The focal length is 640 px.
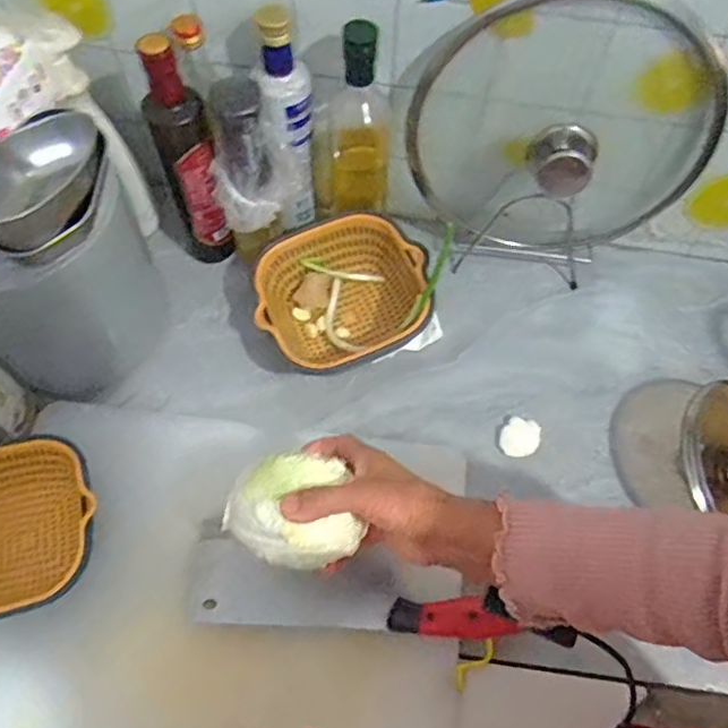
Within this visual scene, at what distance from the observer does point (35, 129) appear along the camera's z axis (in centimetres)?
52.6

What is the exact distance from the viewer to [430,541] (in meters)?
0.456

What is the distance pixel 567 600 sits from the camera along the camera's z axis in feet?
1.415

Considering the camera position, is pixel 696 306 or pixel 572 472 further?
pixel 696 306

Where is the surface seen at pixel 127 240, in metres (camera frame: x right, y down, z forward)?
(-0.238, -0.125, 0.648)

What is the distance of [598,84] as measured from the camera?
2.024ft

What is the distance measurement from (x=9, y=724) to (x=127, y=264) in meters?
0.417

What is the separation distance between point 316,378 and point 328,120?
0.908 feet

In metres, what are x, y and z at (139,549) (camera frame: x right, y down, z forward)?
(-0.210, 0.174, 0.618)

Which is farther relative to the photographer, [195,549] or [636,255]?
[636,255]

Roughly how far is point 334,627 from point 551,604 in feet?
0.726

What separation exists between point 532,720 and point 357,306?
0.444 m

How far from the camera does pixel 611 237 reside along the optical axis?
79.5 cm

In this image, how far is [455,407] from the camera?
2.317 ft

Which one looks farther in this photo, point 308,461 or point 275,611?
point 275,611

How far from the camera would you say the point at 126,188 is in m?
0.732

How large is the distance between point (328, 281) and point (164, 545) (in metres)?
0.331

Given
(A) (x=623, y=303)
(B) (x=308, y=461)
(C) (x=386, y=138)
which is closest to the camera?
(B) (x=308, y=461)

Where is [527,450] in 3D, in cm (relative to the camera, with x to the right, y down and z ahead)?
(17.2, 9.0, 67.7)

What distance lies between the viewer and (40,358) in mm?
641

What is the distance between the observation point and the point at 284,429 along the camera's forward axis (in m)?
0.682

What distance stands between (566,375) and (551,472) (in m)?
0.123

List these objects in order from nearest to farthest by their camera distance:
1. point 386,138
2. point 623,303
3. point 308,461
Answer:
point 308,461 → point 386,138 → point 623,303
